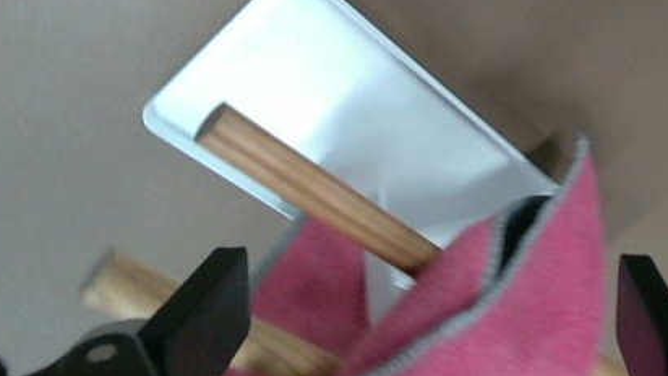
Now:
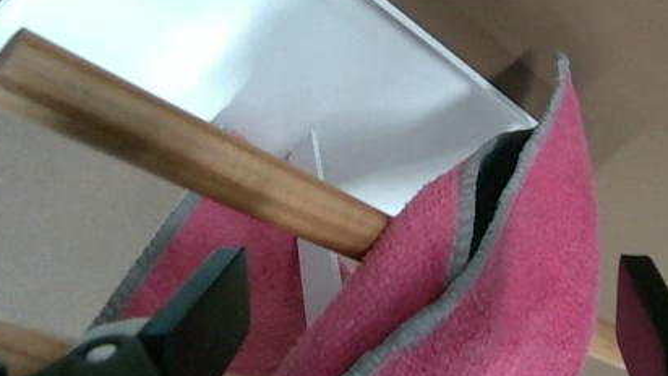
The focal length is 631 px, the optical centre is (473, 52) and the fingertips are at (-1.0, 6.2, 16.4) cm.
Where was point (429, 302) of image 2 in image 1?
[464, 309]
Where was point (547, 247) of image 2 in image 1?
[558, 285]
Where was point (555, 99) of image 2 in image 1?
[572, 171]
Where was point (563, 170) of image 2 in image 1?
[575, 227]
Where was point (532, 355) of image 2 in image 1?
[543, 370]
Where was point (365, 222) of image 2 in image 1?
[422, 249]
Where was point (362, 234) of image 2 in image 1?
[418, 257]
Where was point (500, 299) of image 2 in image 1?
[518, 317]
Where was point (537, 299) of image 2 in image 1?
[548, 325]
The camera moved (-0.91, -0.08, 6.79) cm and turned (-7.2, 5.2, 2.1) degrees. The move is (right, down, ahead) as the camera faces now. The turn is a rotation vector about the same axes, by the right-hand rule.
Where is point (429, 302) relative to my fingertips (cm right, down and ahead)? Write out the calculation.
Match in image 1: (464, 309)
Lens distortion: small
With the camera's turn undone = (464, 309) rotated by (7.2, -5.2, -2.1) degrees = (416, 223)
Disparity in y = 223 - 302 = -79 px
Pixels from centre = 223 - 52 = 171 px
Depth = (focal length × move down - pixels from centre × move ahead) / disparity = (631 × (-0.08) - 171 × 6.79) / (-79) = (-50.48 - 1161.09) / (-79) = -1211.57 / (-79) = 15.3 cm
Right of the camera = (x - centre x) × depth / focal length = (429 - 473) × 15.3 / 631 = -1.1 cm
Down from the camera = (y - centre y) × depth / focal length = (302 - 52) × 15.3 / 631 = 6.1 cm
From the fingertips = (right, down, depth) - fingertips = (-1.1, 6.1, 15.3) - (-1.0, 6.2, 16.4) = (-0.1, -0.1, -1.1) cm
Between the fingers? yes
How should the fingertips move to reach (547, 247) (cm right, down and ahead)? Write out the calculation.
Match in image 1: (558, 285)
Lens distortion: small
With the camera's turn undone = (558, 285) rotated by (7.2, -5.2, -2.1) degrees = (505, 195)
Disparity in y = 195 - 247 = -52 px
Pixels from centre = 195 - 52 = 143 px
Depth = (focal length × move down - pixels from centre × move ahead) / disparity = (631 × (-0.08) - 143 × 6.79) / (-52) = (-50.48 - 970.97) / (-52) = -1021.45 / (-52) = 19.6 cm
Right of the camera = (x - centre x) × depth / focal length = (547 - 473) × 19.6 / 631 = 2.3 cm
Down from the camera = (y - centre y) × depth / focal length = (247 - 52) × 19.6 / 631 = 6.1 cm
From the fingertips = (right, down, depth) - fingertips = (2.3, 6.1, 19.6) - (-1.0, 6.2, 16.4) = (3.3, -0.1, 3.2) cm
Between the fingers? no
